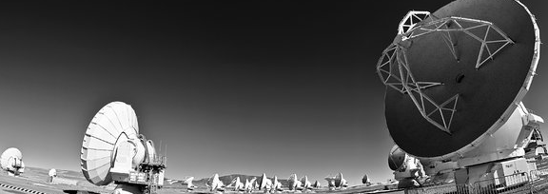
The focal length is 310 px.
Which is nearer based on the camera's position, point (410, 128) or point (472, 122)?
point (472, 122)

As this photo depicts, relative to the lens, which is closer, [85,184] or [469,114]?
[469,114]

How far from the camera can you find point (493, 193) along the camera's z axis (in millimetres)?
19894

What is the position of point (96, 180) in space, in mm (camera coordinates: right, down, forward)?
(-16280, 7629, 26872)

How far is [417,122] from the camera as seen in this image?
21.0 metres

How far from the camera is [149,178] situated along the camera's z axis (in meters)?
30.2

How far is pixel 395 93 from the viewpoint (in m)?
23.3

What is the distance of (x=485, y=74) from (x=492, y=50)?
1413 millimetres

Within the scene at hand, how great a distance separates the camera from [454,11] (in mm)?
20118

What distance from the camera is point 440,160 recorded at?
1960 cm

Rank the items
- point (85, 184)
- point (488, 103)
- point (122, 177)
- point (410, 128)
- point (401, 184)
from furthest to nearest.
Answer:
point (85, 184) → point (401, 184) → point (122, 177) → point (410, 128) → point (488, 103)

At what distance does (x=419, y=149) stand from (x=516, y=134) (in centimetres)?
690

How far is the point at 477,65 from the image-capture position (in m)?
18.6

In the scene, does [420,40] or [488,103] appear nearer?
[488,103]

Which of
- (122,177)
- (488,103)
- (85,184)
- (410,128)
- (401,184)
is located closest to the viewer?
(488,103)

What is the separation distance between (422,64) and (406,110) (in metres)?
3.37

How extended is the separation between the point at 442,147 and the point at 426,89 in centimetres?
428

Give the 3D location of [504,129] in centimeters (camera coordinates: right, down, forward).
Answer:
(1512, 219, 2092)

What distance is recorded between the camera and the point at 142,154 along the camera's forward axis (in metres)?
30.1

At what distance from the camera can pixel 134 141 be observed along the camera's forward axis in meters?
30.3

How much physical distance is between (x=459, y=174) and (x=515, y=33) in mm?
10703

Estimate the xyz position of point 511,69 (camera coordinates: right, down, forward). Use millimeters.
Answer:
(12325, -1391, 16673)

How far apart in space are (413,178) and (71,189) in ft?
182
